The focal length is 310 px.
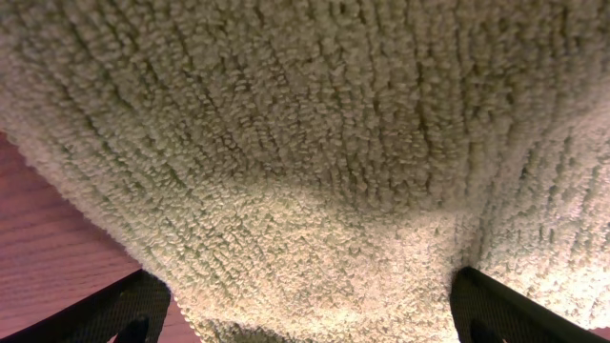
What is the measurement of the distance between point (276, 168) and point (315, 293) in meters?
0.049

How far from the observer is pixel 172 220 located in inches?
3.16

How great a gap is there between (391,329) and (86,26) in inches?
4.83

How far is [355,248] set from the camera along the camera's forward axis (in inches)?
3.41

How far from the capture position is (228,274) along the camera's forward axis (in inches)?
3.66

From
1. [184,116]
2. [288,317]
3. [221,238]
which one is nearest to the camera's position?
[184,116]

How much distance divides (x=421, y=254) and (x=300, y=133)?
52mm

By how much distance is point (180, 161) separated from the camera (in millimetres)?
71

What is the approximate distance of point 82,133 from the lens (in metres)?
0.065

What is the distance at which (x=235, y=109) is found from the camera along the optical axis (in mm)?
64

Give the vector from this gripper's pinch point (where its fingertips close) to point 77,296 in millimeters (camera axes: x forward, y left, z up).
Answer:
(10, 78, -9)

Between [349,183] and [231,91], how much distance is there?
1.34 inches

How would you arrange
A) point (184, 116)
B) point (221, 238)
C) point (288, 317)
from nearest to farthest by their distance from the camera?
point (184, 116) → point (221, 238) → point (288, 317)

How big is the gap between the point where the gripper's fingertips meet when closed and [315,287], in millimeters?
5

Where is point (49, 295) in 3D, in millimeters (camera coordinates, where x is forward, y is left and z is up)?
(105, 88, -42)

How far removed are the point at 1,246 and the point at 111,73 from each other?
0.073 metres

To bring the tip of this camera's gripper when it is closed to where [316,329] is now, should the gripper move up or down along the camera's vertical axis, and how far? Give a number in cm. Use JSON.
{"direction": "down", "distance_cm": 2.3}

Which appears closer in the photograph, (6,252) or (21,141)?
(21,141)

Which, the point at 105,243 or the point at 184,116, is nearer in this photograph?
the point at 184,116

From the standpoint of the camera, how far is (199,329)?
0.109 m

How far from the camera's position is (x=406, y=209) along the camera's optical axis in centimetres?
7.8

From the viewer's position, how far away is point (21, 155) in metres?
0.071

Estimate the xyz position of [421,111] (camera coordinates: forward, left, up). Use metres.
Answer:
(0.064, -0.024, 0.013)

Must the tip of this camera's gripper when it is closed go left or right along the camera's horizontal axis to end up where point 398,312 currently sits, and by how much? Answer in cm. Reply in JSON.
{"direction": "right", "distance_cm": 3.2}

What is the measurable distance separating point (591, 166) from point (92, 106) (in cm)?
11.0

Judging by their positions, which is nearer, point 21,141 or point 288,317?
point 21,141

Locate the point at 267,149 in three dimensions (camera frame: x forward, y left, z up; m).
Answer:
(0.069, 0.009, 0.005)
